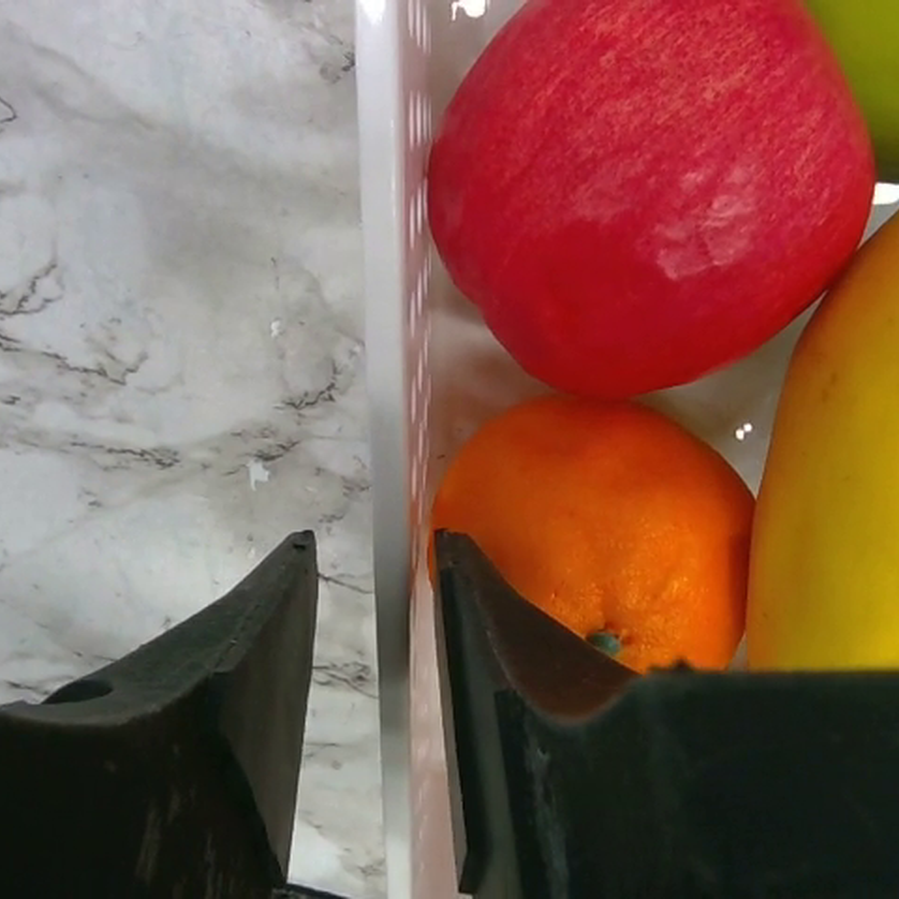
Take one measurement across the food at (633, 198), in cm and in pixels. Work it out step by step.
True size ≈ 6.9 cm
Opposite edges: (429, 198), (869, 198)
Size in pixels = 869 − 429 = 440 px
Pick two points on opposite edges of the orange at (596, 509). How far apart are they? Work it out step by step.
True size ≈ 6.3 cm
Opposite edges: (479, 431), (744, 607)
Size in pixels = √((744 − 479)² + (607 − 431)²) = 318 px
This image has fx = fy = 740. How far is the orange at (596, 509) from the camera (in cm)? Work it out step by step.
Depth = focal length × true size ÷ size in pixels = 740 × 6.3 ÷ 318 = 14.7 cm
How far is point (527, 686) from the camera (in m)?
0.073
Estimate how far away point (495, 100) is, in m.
0.115
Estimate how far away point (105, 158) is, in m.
0.179
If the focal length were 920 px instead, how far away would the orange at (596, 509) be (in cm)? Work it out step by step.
Depth = focal length × true size ÷ size in pixels = 920 × 6.3 ÷ 318 = 18.2 cm
